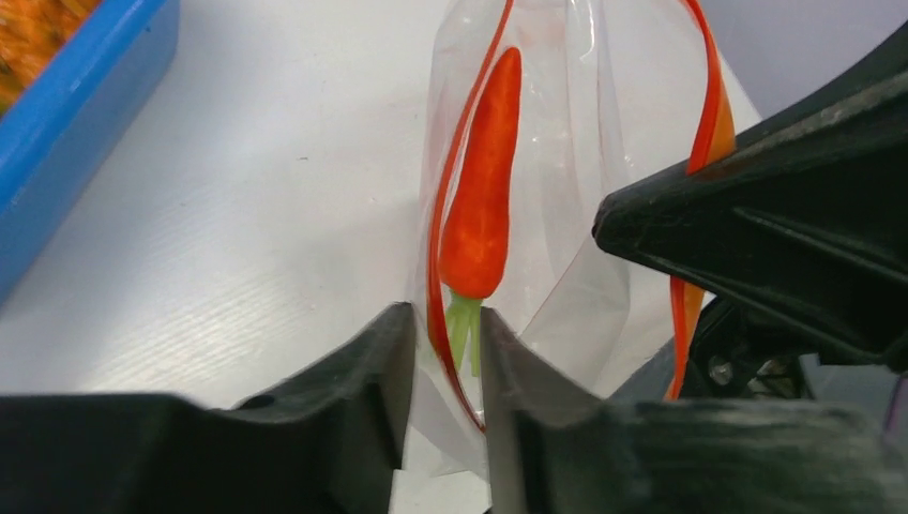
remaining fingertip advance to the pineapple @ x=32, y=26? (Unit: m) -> 0.140 m forward.
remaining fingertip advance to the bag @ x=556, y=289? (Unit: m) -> 0.165 m forward.
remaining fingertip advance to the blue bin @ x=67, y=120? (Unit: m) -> 0.085 m forward.
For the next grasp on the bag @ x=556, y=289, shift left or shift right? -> Right, judging by the image.
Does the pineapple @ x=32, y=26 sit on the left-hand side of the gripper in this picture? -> yes
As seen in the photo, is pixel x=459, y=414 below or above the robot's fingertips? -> Pixel x=459, y=414 appears below the robot's fingertips in the photo.
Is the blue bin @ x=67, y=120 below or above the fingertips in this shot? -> In the shot, the blue bin @ x=67, y=120 is above the fingertips.
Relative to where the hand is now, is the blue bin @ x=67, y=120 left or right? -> Left for the blue bin @ x=67, y=120.
